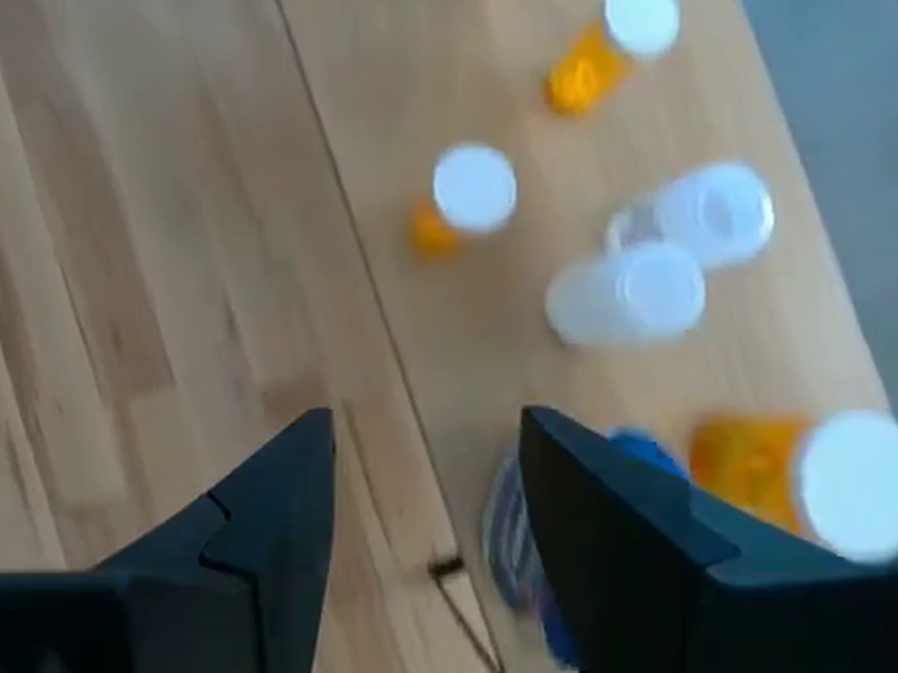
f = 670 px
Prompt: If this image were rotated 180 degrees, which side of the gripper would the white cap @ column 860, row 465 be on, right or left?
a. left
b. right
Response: a. left

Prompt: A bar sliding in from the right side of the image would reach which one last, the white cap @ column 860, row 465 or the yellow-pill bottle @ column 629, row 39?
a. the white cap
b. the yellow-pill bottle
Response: b. the yellow-pill bottle

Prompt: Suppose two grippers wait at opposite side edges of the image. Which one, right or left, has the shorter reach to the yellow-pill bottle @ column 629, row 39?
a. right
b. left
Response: a. right

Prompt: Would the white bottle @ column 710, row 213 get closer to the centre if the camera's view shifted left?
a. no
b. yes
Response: a. no

